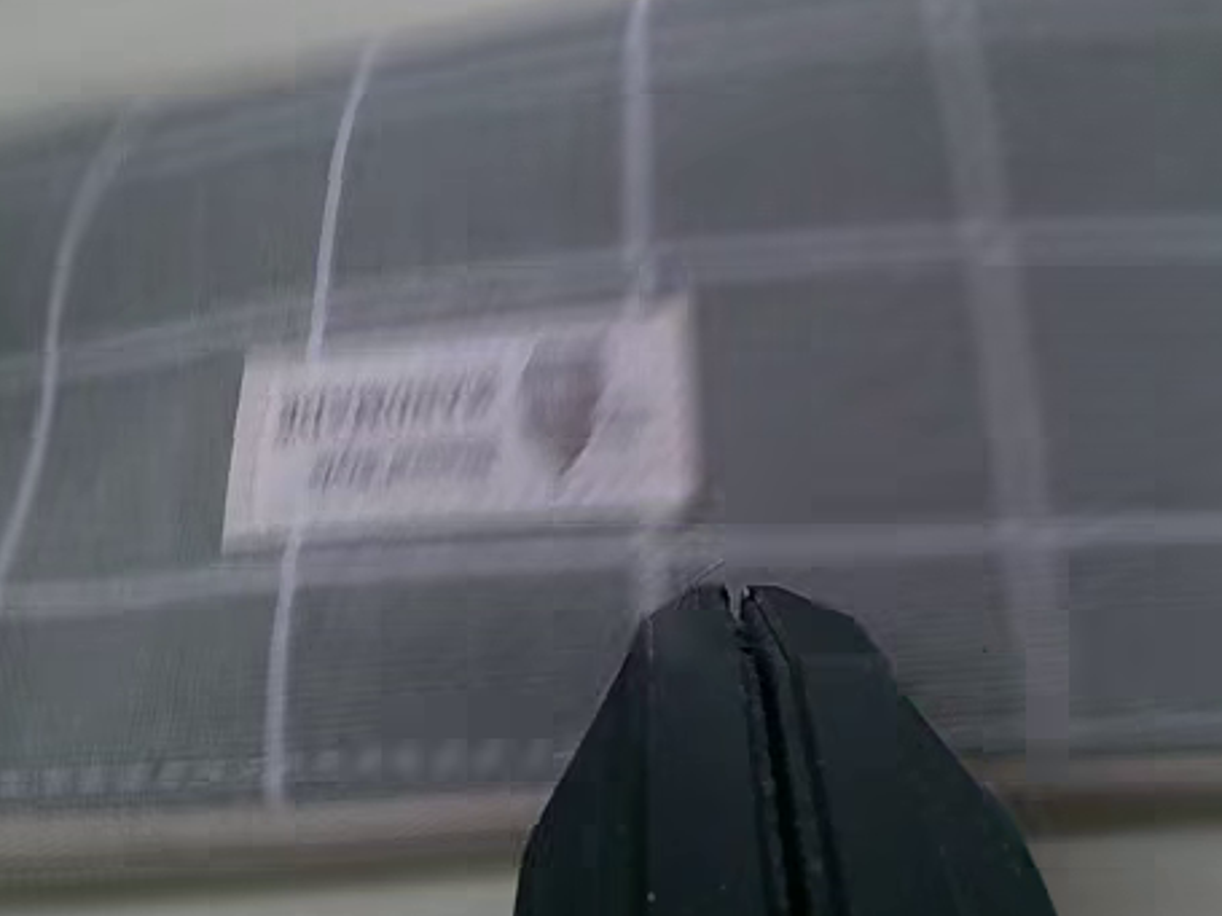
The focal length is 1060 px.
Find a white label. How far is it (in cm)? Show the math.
Pixel: (559, 420)
Edge pixels: (234, 438), (695, 411)
Apparent span = √((695 − 234)² + (438 − 411)²) = 462 px
Physical span ≈ 5.4 cm
Distance from the camera = focal length × physical span ÷ apparent span = 1060 × 5.4 ÷ 462 = 12.4 cm
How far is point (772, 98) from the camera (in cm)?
13.1
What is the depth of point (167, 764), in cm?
10.7
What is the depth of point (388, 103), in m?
0.144
